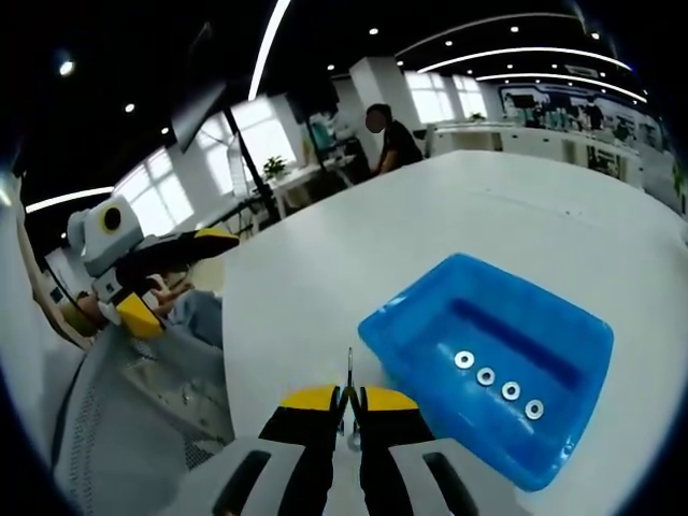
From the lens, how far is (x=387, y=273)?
299 millimetres

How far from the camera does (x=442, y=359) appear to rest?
0.170 metres

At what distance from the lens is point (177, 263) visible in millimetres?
188

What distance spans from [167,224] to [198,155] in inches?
54.85

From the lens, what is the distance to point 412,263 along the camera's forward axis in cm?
29.8

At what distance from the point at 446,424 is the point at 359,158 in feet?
8.507

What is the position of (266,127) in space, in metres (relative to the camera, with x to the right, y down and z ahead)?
(-1.493, -2.720, 3.350)

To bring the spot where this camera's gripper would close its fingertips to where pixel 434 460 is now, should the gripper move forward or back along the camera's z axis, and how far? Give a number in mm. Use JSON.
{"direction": "back", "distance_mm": 79}

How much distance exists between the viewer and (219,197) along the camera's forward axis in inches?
137.25

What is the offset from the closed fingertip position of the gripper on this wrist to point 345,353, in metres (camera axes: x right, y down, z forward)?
(-0.006, 0.015, 0.089)

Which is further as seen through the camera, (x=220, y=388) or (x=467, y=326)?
(x=220, y=388)

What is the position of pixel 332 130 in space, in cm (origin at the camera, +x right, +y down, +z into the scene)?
(-12.2, -121.8, 163.7)

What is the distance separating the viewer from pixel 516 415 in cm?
10.4

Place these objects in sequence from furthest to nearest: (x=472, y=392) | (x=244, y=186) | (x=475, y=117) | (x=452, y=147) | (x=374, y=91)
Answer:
1. (x=475, y=117)
2. (x=374, y=91)
3. (x=452, y=147)
4. (x=244, y=186)
5. (x=472, y=392)

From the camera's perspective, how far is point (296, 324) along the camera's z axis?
274mm

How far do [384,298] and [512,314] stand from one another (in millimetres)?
145

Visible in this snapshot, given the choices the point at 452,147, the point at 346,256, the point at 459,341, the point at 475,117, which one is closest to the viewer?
the point at 459,341

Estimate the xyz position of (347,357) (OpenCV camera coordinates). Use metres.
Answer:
(0.001, 0.080, 0.210)

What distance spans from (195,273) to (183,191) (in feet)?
5.042

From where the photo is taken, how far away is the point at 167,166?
9.186 ft

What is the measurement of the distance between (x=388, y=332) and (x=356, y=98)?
5.030 metres

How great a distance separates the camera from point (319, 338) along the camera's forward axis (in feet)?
0.796

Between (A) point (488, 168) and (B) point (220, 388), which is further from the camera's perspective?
(A) point (488, 168)

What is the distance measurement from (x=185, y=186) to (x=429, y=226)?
438.4 centimetres

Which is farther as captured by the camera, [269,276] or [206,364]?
[269,276]

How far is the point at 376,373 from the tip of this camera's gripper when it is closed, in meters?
0.069

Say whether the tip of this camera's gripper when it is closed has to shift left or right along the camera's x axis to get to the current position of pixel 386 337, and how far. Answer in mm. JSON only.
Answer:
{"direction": "right", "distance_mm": 28}
